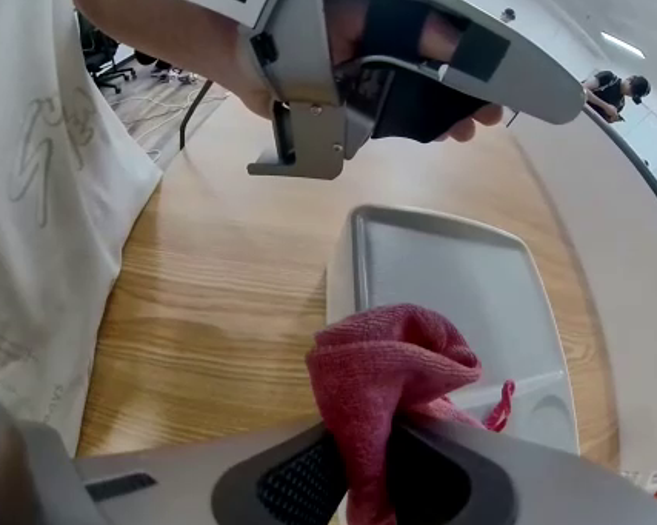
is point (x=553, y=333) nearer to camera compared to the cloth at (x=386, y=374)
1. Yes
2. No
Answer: 2.
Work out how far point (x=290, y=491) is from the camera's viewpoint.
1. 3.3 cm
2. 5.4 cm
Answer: 2.
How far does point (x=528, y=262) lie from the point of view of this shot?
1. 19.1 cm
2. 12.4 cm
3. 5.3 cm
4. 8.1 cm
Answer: 1.
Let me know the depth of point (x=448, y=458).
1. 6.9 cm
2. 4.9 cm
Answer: 2.
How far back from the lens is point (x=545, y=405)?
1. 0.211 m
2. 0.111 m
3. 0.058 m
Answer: 2.
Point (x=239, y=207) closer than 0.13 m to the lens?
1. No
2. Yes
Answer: 1.
